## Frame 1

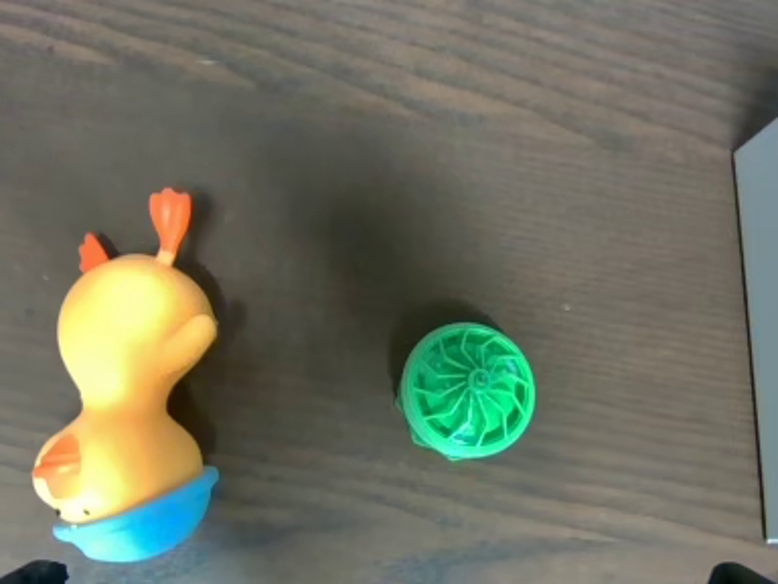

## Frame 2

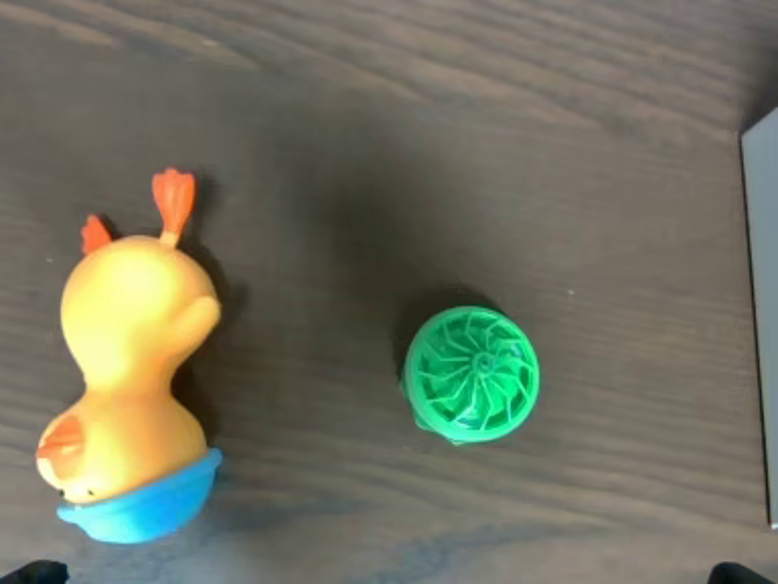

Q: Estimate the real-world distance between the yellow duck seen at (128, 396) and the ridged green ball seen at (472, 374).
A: It's about 120 millimeters.
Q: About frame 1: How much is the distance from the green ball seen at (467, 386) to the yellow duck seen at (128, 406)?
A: Somewhere around 118 millimeters.
